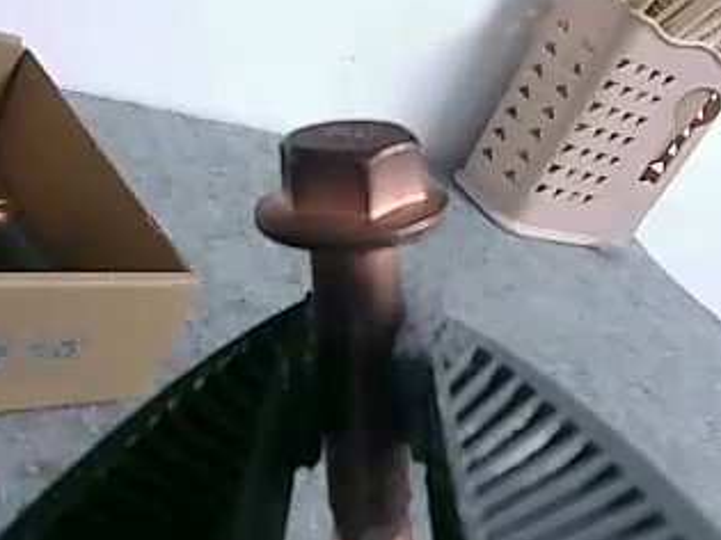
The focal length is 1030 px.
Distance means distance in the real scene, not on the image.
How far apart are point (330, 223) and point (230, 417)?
2.3 cm

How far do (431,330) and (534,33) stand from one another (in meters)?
0.608

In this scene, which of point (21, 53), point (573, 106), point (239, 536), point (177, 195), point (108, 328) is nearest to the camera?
point (239, 536)

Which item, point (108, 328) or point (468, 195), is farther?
point (468, 195)

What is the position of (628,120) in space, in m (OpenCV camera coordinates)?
(0.182, -0.102, 0.690)

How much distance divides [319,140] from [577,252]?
0.621 m

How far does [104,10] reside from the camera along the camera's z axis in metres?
0.501

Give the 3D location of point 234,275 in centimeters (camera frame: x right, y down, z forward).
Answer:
(-5.3, 0.2, 43.9)

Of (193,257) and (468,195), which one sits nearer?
(193,257)

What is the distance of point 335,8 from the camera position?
0.579 metres

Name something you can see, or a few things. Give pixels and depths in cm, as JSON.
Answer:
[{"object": "beige perforated holder", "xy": [609, 115], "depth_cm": 67.5}, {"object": "copper bolt", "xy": [351, 200], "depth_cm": 10.2}]

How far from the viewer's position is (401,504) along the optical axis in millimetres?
119

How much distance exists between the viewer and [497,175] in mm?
703

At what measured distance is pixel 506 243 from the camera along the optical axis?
0.648 m

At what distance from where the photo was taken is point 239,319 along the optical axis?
41.2 centimetres

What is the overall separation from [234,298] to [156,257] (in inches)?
3.28

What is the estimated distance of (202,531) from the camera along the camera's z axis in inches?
3.74

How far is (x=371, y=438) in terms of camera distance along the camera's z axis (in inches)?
4.51
